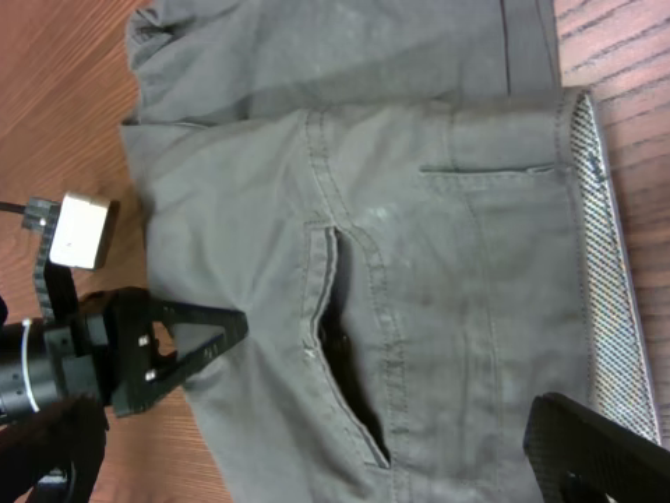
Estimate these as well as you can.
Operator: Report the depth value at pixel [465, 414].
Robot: about 23 cm
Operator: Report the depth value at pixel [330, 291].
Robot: about 25 cm
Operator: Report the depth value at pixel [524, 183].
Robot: about 18 cm
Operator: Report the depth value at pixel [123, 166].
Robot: about 34 cm
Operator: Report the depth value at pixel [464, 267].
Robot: about 21 cm
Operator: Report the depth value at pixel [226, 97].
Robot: about 27 cm
